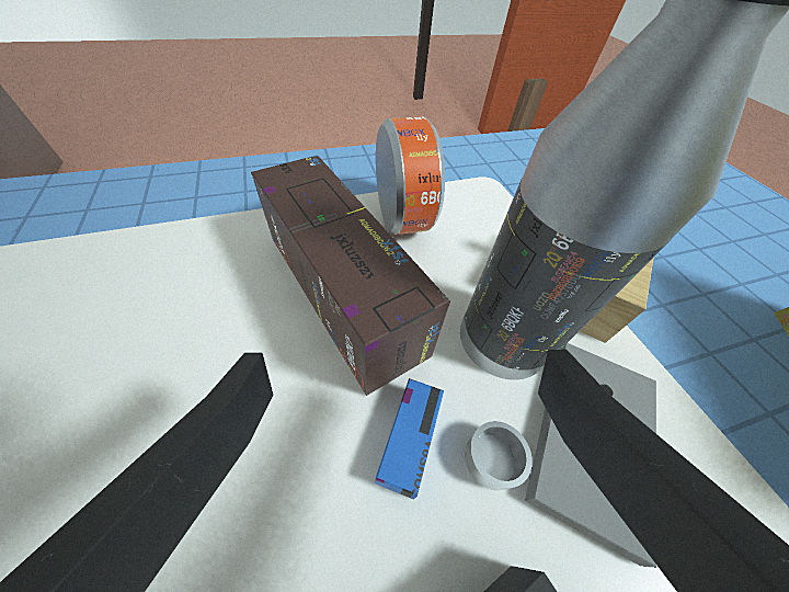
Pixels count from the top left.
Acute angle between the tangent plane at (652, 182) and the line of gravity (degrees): 25
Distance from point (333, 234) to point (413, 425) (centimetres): 11.2
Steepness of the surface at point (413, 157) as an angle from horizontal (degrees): 39
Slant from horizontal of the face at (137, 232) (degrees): 2
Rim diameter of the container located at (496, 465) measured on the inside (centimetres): 2.5
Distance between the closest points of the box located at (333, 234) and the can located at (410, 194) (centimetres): 3.0
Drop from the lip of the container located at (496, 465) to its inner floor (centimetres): 1.4
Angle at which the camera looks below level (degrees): 52
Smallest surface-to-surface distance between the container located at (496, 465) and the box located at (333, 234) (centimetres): 5.0
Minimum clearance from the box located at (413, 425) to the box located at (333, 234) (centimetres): 0.9
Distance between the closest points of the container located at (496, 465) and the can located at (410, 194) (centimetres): 14.3
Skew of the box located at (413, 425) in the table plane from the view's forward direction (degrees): 15
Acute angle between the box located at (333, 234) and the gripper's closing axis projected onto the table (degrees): 57
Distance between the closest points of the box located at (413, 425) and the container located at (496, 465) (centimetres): 1.9
